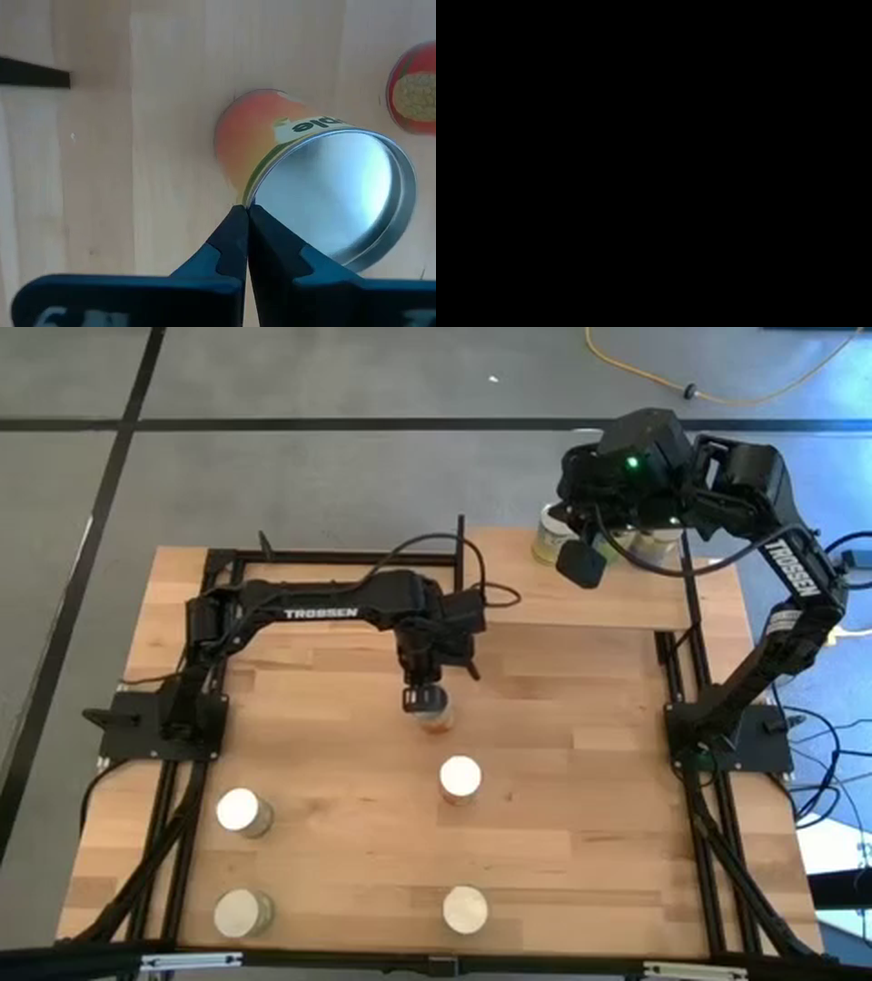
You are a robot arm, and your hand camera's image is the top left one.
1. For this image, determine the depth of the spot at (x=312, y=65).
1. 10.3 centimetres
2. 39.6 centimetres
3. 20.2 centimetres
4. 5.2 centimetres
3.
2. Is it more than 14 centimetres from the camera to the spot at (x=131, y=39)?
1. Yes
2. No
1.
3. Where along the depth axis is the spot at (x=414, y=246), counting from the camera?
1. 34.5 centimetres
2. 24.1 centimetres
2.
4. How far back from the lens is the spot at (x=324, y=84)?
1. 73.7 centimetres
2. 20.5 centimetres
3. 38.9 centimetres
2.
